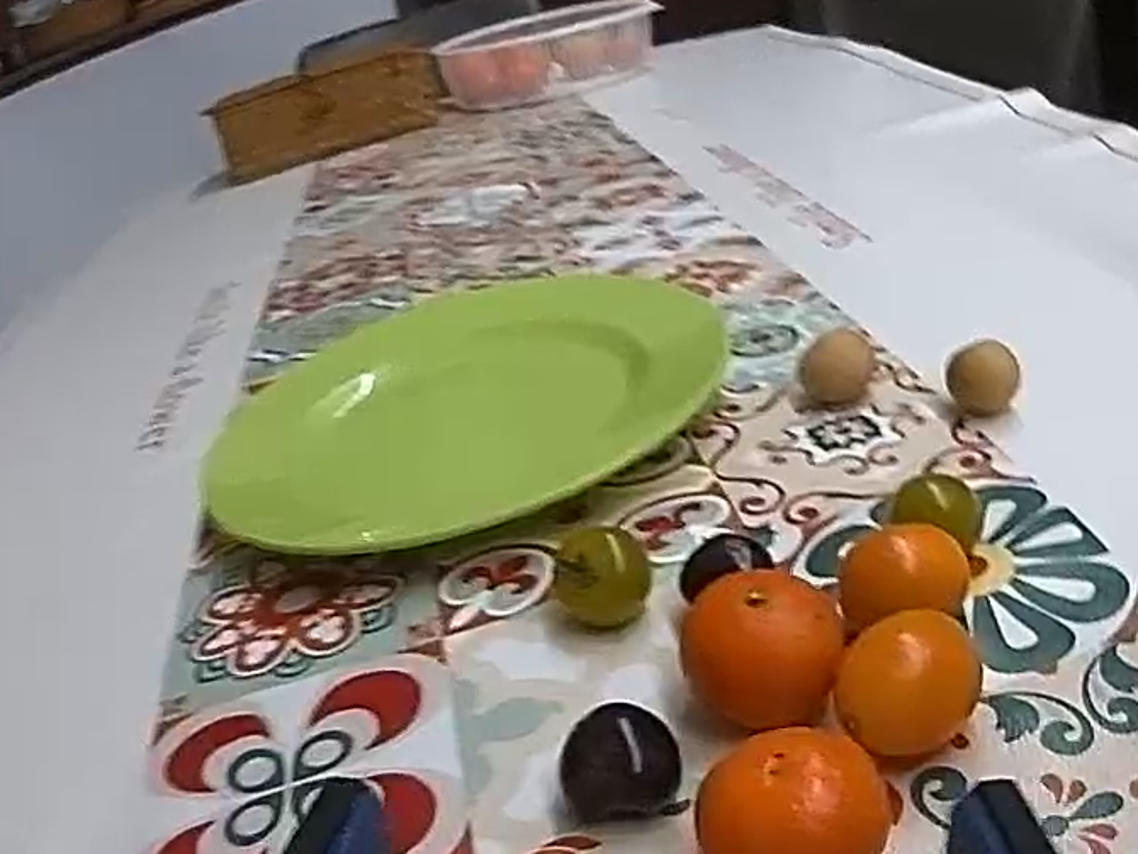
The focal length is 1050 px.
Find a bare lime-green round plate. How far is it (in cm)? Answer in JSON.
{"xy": [469, 406], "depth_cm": 43.2}
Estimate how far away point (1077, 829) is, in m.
0.210
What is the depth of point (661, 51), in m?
1.234
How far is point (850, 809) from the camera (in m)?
0.199
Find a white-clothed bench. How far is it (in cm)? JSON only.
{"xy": [1108, 255], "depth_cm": 46.4}
